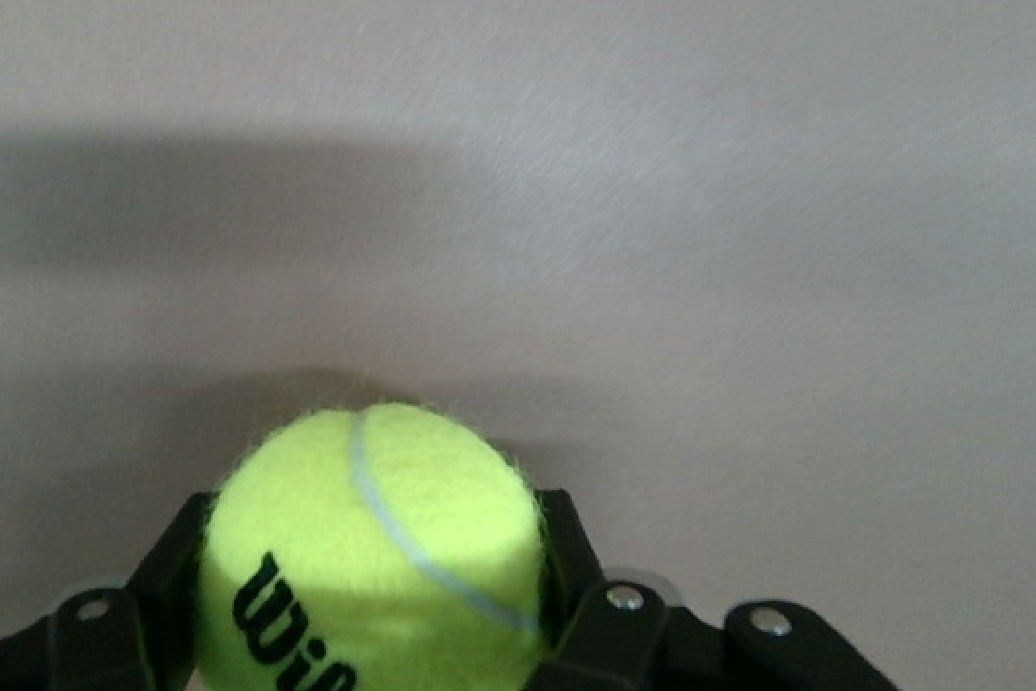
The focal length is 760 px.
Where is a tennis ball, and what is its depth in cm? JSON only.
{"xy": [371, 551], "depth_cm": 11.2}
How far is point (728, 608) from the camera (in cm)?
18.7
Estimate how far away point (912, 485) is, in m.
0.19
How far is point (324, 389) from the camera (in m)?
0.17
